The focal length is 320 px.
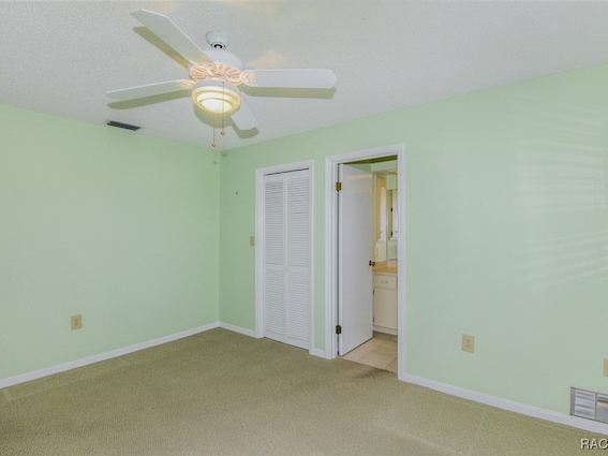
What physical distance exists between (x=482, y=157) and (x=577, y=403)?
1782 mm

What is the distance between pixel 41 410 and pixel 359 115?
11.3 feet

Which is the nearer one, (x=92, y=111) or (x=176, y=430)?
(x=176, y=430)

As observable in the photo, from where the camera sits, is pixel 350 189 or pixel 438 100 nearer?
pixel 438 100

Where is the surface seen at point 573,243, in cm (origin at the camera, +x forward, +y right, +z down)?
(206, 178, 10)

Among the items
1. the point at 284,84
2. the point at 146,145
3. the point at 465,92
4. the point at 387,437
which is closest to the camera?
the point at 284,84

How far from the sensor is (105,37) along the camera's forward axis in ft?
5.99

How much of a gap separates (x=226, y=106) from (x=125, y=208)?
2.35 meters

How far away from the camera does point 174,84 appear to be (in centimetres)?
173

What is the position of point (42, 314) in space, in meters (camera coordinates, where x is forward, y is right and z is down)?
(2.99, -2.33, 0.78)

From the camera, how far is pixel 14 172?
2853 millimetres

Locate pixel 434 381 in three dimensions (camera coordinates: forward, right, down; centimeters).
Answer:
(261, 108, 126)

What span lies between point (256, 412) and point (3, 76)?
9.55 feet

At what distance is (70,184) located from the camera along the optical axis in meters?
3.16

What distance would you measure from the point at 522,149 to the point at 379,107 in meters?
1.17

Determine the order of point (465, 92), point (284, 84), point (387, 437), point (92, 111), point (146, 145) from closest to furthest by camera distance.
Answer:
1. point (284, 84)
2. point (387, 437)
3. point (465, 92)
4. point (92, 111)
5. point (146, 145)

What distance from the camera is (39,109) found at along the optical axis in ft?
9.60

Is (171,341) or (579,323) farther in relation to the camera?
(171,341)

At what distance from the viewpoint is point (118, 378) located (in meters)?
2.94

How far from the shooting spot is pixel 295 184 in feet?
12.0

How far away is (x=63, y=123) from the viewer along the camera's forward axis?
3.12 m

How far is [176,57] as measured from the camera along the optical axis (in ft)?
6.60

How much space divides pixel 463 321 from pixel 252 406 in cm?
174
